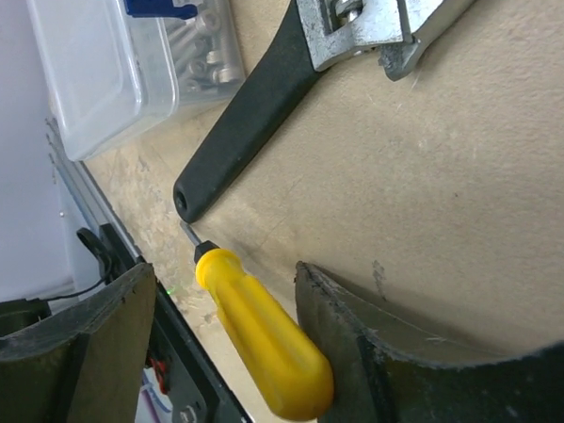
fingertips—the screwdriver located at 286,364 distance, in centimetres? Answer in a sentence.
The separation between the fingertips and the screwdriver located at 286,364 measures 5 cm.
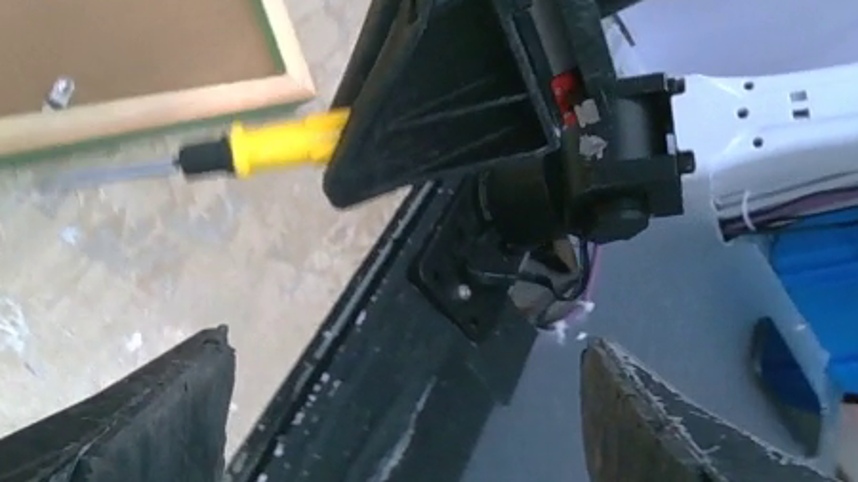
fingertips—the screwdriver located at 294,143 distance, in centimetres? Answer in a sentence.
The separation between the fingertips and the screwdriver located at 294,143 measures 14 cm.
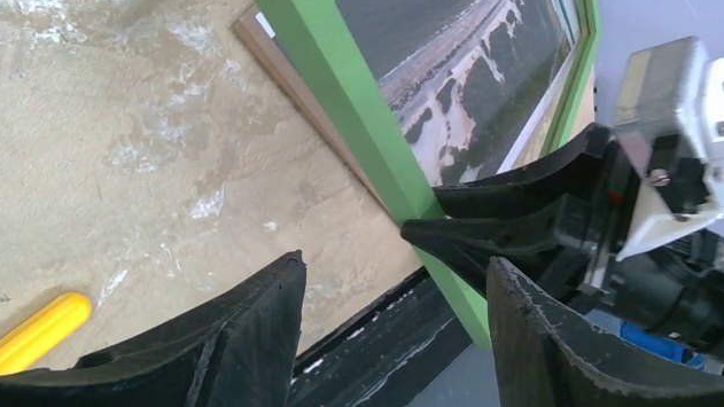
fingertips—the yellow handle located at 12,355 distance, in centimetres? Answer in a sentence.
The separation between the fingertips and the yellow handle located at 12,355 measures 21 cm.
